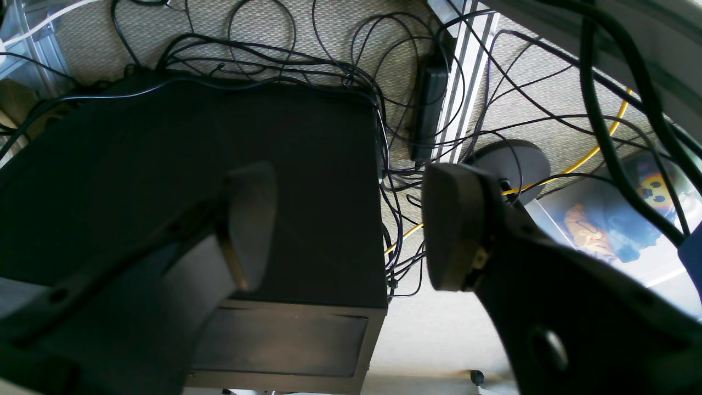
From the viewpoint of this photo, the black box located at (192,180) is 355 mm away.
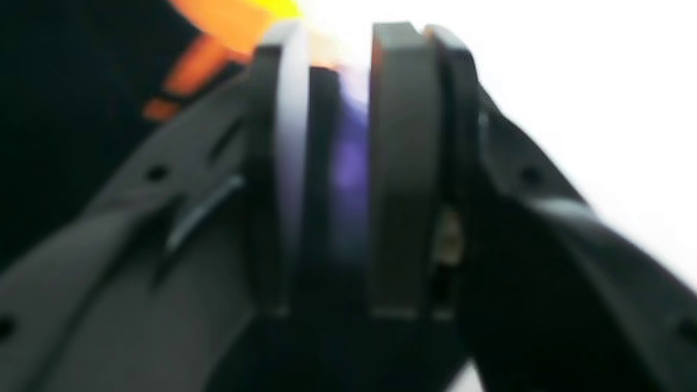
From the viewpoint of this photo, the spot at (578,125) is 302 mm away.
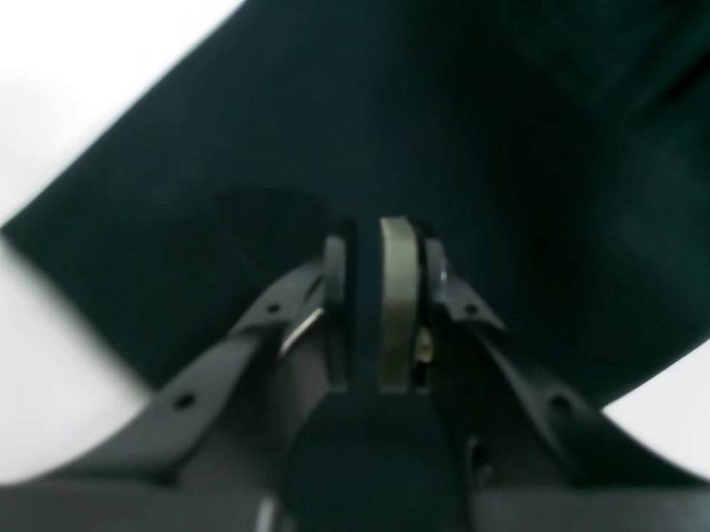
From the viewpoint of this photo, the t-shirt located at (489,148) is 167 mm away.
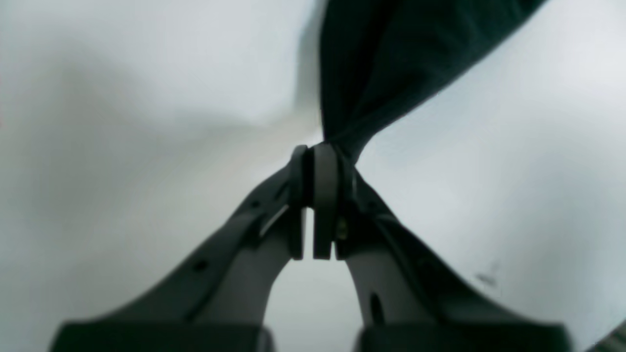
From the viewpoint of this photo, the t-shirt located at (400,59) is 149 mm away.
